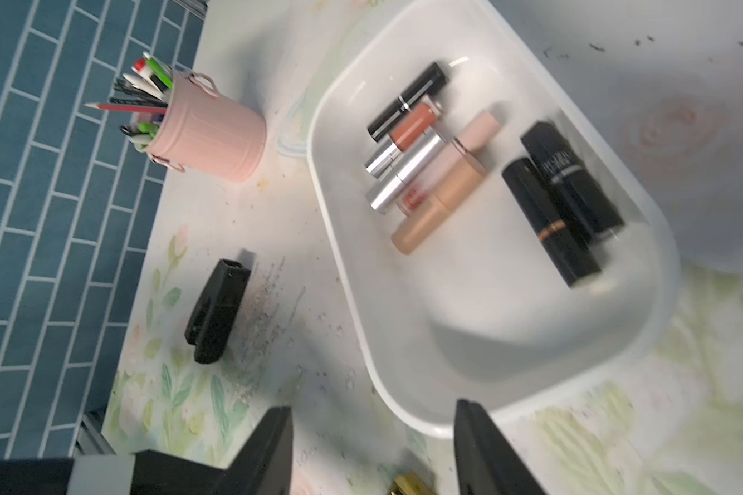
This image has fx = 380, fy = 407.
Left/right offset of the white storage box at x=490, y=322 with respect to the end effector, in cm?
8.2 cm to the right.
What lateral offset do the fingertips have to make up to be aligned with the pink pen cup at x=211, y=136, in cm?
17.5 cm to the left.
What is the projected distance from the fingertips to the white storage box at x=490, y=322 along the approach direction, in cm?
About 12.7 cm.
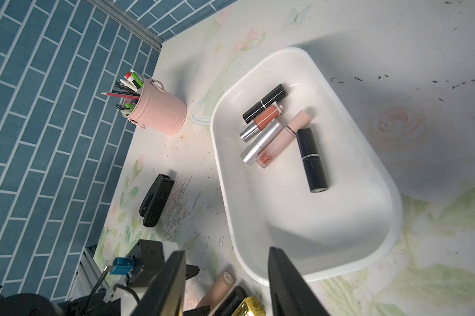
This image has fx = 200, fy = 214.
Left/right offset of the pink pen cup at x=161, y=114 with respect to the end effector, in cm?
14.0 cm to the left.
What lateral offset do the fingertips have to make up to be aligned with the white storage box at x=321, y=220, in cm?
11.5 cm to the right.
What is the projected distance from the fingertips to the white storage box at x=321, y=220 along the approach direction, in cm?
About 11.3 cm.
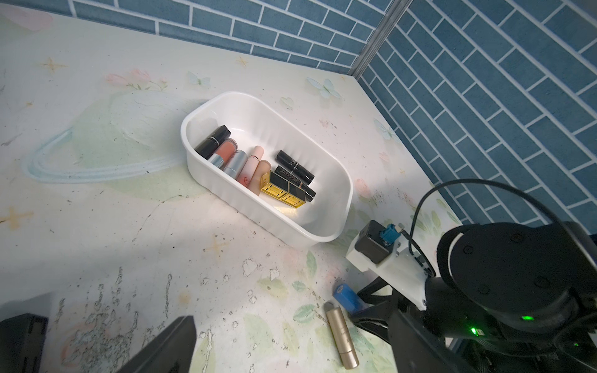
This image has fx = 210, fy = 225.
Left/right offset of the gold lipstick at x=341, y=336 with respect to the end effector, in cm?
6.3 cm to the right.
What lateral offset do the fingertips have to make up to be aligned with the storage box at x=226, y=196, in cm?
8.9 cm to the left.
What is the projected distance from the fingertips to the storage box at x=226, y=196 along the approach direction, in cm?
About 19.3 cm.
